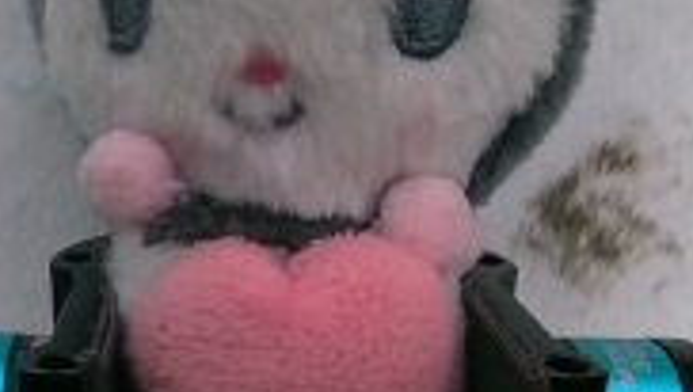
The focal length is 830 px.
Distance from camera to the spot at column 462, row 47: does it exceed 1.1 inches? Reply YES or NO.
YES

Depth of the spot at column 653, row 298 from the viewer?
approx. 5.2 inches

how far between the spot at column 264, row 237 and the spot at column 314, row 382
approx. 0.5 inches

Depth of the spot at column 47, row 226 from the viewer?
approx. 4.7 inches

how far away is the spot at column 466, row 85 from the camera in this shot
approx. 2.6 inches

